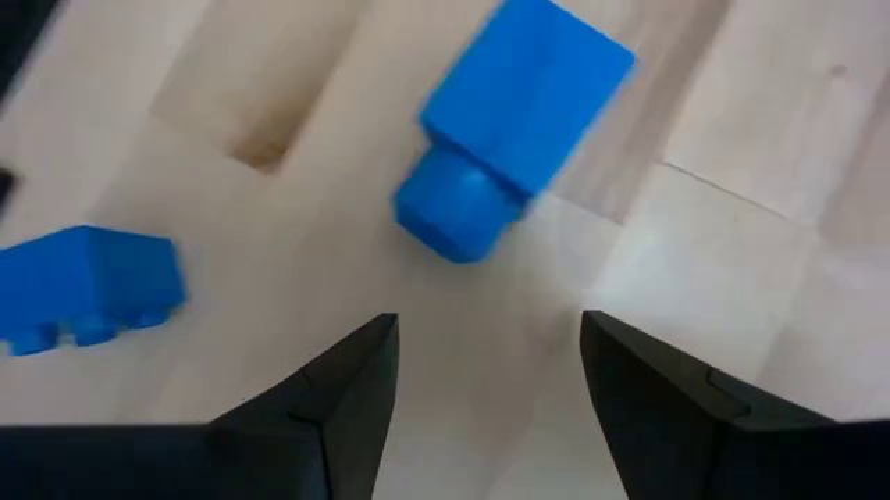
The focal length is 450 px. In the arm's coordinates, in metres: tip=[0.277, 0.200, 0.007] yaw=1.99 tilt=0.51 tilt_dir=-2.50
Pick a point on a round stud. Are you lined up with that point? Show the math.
Round stud: pixel (456, 206)
Spot straight below the gripper: (493, 327)
Gap right in the picture: about -0.007 m
Gap up in the picture: about 0.027 m
Picture right, in the arm's axes = (cos(yaw), sin(yaw)) = (cos(1.99), sin(1.99)) = (-0.407, 0.913)
Picture up, in the arm's axes = (-sin(yaw), cos(yaw)) = (-0.913, -0.407)
Move = gap right * picture right + gap up * picture up = -0.007 * (-0.407, 0.913) + 0.027 * (-0.913, -0.407) = (-0.022, -0.017) m
Goal = tip + move = (0.277, 0.200) + (-0.022, -0.017) = (0.255, 0.183) m
Length of the move = sqrt((-0.022)^2 + (-0.017)^2) = 0.028 m
Lined up (within 0.02 m)? 0.028 >= 0.02, so no
